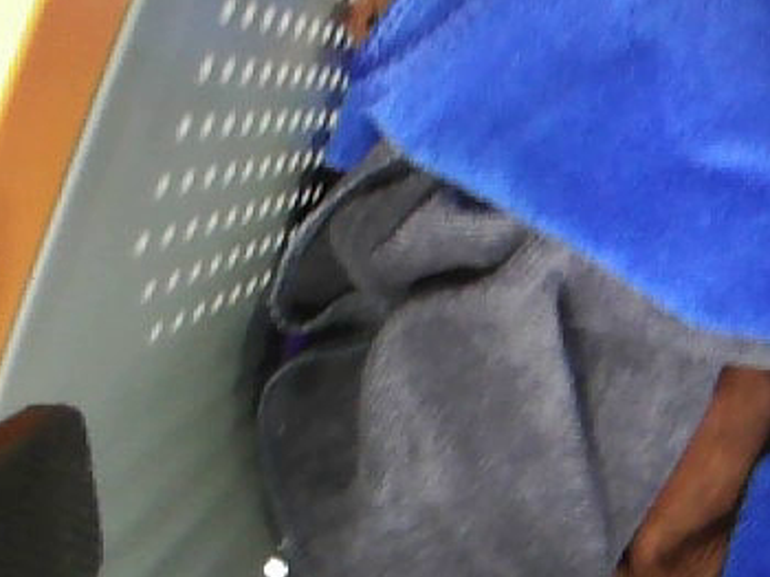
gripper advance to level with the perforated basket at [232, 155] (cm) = 9.6
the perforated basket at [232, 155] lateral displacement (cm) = left by 5.4
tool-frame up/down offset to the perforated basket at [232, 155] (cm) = up by 0.6
